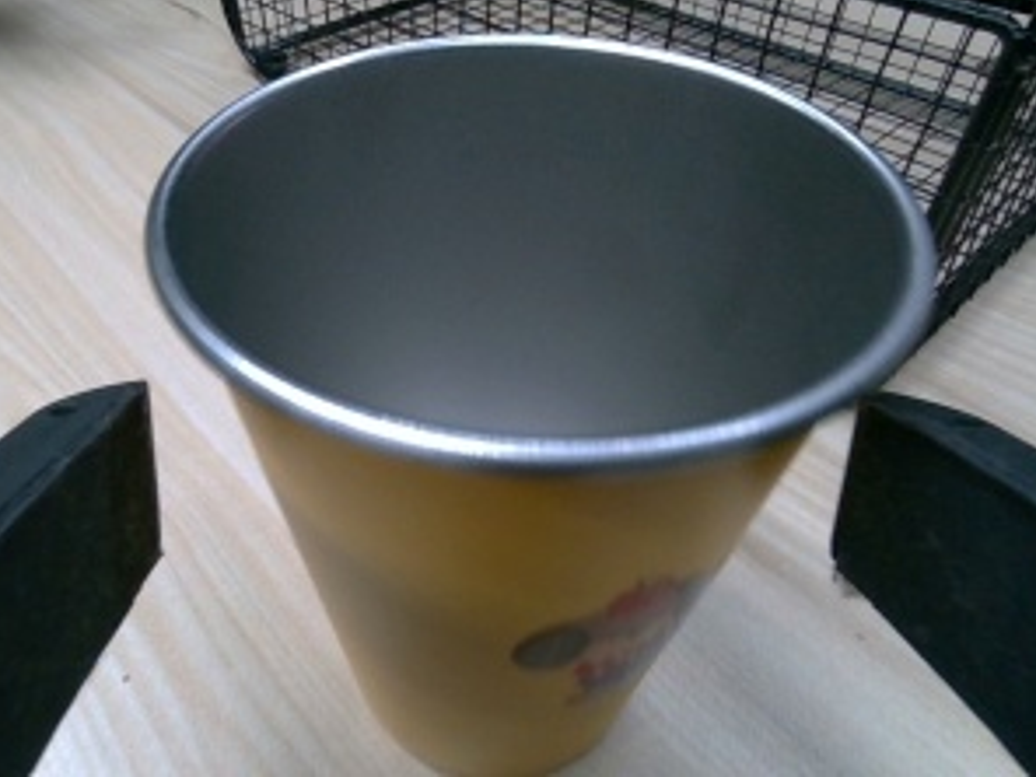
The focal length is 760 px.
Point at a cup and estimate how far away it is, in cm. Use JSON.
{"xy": [540, 264], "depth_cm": 14.0}
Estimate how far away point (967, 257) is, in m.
0.241
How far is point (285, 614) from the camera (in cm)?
17.0
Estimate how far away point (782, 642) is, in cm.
16.3
